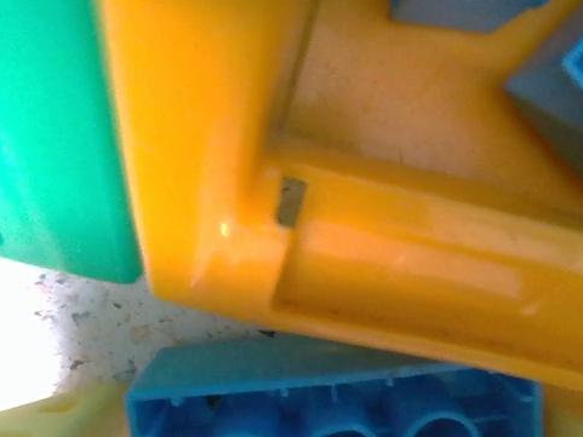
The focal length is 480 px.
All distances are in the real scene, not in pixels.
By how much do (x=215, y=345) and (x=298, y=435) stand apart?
2.4cm

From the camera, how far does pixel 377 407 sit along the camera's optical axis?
0.263 ft

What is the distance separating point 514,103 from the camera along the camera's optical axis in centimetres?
8.2

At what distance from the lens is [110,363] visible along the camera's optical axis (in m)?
0.094

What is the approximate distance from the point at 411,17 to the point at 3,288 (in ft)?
0.296

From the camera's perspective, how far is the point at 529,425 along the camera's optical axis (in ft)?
0.244

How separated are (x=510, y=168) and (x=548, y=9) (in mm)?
28

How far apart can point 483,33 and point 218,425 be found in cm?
7.9

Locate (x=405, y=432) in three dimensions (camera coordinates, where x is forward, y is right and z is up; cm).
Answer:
(7.1, 1.7, -3.3)

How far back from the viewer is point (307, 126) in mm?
84

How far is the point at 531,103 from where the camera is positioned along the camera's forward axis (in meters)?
0.076

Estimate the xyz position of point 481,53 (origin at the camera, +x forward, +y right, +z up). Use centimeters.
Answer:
(8.3, 3.4, 2.9)

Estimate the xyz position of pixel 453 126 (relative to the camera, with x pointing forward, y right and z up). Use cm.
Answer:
(8.5, 2.9, 1.7)

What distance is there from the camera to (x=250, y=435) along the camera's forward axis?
0.070 meters

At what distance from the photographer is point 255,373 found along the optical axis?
0.248 ft

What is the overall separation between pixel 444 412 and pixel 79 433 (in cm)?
5.7

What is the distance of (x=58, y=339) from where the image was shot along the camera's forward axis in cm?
9.4

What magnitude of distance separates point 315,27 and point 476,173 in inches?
1.53
